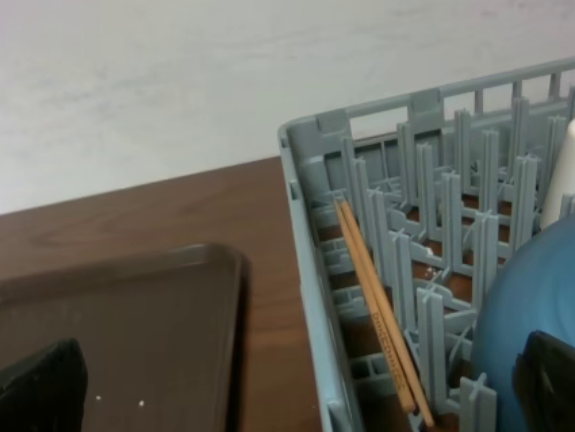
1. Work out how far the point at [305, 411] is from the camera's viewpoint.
The camera is 27.6 centimetres from the point at [305, 411].
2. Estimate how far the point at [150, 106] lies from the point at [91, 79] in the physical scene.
Around 7.9 centimetres.
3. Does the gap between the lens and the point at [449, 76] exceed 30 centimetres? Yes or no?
yes
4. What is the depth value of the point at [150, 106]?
That's 58.1 centimetres.
